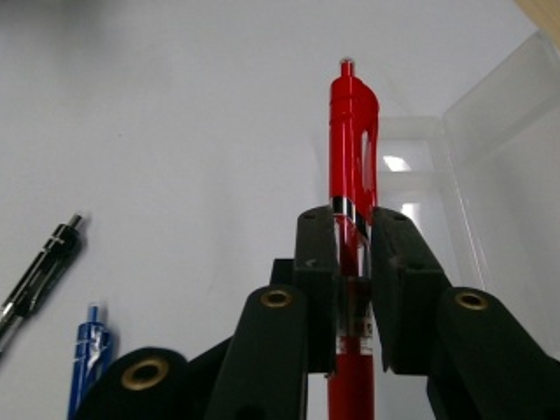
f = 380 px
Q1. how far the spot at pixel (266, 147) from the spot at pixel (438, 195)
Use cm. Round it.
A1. 12 cm

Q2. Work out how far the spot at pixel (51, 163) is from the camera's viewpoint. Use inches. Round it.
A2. 10 in

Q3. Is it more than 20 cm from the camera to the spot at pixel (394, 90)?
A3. Yes

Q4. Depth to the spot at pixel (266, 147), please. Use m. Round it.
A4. 0.26 m

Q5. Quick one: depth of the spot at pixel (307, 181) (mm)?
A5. 242 mm

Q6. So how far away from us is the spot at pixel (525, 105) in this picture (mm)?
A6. 179 mm

